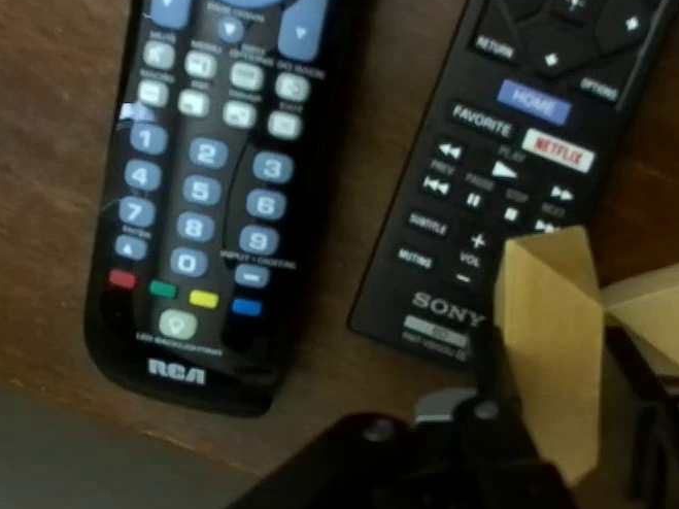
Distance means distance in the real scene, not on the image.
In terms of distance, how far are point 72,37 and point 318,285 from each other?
8.7 cm

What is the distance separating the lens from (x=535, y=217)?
0.572ft

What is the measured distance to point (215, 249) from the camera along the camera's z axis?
6.95 inches

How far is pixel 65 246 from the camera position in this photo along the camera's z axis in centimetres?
20.8

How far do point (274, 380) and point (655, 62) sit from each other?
11.8 centimetres

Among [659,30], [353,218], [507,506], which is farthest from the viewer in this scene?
[353,218]

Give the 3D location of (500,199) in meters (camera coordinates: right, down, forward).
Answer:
(0.038, -0.013, 0.175)

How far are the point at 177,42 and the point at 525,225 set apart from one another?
0.088 m

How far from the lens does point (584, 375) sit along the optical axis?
15.6 centimetres

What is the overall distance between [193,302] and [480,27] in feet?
0.296

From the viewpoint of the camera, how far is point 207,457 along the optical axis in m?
0.215

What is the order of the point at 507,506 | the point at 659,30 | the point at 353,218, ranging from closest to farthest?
the point at 507,506, the point at 659,30, the point at 353,218

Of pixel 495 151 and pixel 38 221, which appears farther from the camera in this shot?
pixel 38 221

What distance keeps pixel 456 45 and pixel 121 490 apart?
15.4cm

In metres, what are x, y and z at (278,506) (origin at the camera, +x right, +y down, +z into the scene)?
(-0.008, 0.034, 0.102)

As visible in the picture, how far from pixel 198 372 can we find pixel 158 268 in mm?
27

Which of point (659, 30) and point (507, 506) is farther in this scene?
point (659, 30)

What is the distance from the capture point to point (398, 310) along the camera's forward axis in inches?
7.24

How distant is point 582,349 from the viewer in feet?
0.511

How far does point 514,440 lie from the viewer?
115mm

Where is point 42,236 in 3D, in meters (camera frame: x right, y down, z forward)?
(-0.077, -0.005, 0.208)

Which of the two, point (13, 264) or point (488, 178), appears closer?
point (488, 178)

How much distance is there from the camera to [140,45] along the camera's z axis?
6.76 inches
